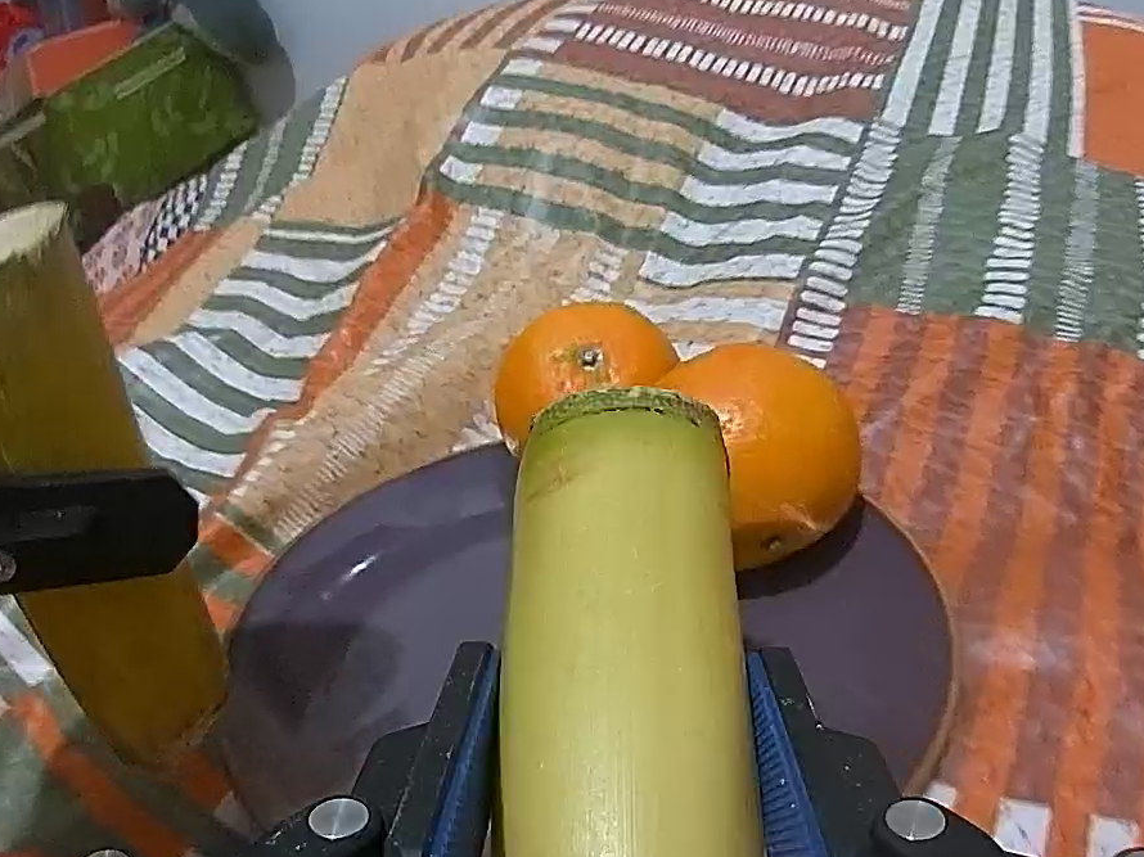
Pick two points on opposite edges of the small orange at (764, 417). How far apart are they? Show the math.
Physical span ~ 5.7 cm
Endpoints: (733, 344), (816, 539)
Span in the image = sqrt((816 - 733)**2 + (539 - 344)**2) = 212 px
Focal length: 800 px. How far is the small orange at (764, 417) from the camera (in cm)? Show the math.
Distance from the camera = focal length * physical span / span in the image = 800 * 5.7 / 212 = 21.5 cm
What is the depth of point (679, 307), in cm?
31.6
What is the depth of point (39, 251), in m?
0.10
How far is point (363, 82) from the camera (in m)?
0.43
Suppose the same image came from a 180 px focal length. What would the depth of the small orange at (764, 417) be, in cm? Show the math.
Distance from the camera = focal length * physical span / span in the image = 180 * 5.7 / 212 = 4.8 cm
